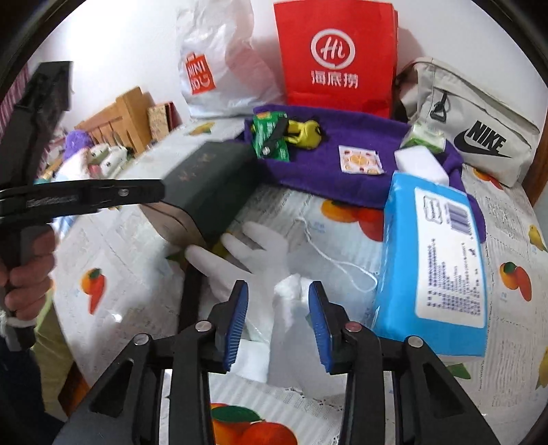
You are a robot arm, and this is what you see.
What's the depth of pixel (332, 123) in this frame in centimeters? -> Approximately 34.1cm.
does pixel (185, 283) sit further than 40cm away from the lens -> No.
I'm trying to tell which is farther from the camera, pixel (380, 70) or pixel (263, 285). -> Pixel (380, 70).
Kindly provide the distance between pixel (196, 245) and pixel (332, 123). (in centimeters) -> Approximately 31.7cm.
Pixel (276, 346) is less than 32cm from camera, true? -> Yes.
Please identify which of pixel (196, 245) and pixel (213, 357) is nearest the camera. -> Pixel (213, 357).
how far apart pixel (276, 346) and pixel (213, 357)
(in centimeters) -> Approximately 7.4cm.
